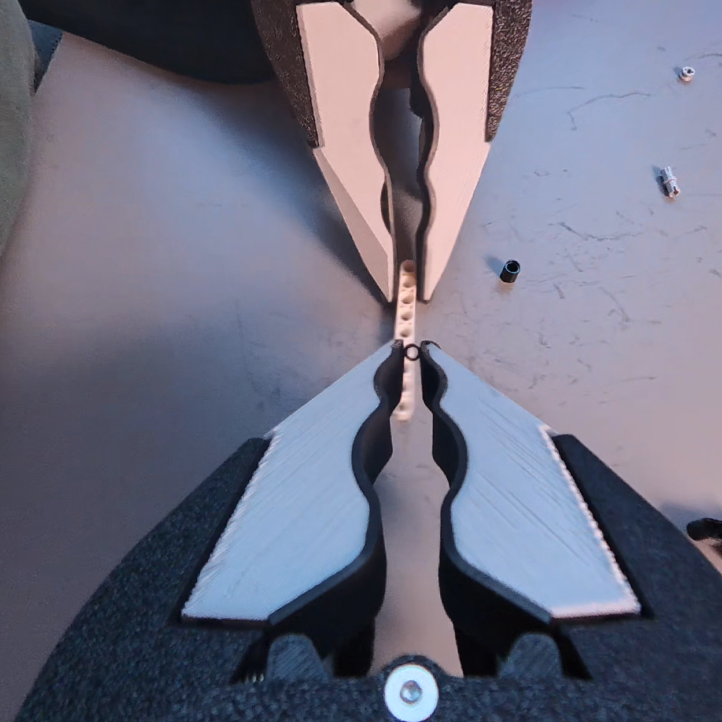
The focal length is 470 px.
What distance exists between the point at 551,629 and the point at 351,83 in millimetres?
174

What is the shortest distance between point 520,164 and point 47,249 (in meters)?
0.223

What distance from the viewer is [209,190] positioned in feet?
0.774

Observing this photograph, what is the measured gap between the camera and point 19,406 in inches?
7.55

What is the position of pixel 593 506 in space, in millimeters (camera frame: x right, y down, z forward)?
(41, 25, 74)

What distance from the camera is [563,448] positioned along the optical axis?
88 mm

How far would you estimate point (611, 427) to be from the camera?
0.178m

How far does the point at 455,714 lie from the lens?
0.152 ft

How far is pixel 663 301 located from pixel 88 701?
237 millimetres

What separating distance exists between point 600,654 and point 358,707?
3.1cm

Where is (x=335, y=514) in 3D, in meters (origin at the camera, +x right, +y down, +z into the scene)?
(-0.003, 0.026, 0.078)

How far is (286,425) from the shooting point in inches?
3.99

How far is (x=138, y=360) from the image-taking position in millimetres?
199

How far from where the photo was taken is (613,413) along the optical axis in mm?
181

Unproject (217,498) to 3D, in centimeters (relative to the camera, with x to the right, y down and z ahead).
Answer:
(-2.4, 2.5, 8.4)

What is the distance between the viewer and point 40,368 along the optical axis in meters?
0.198
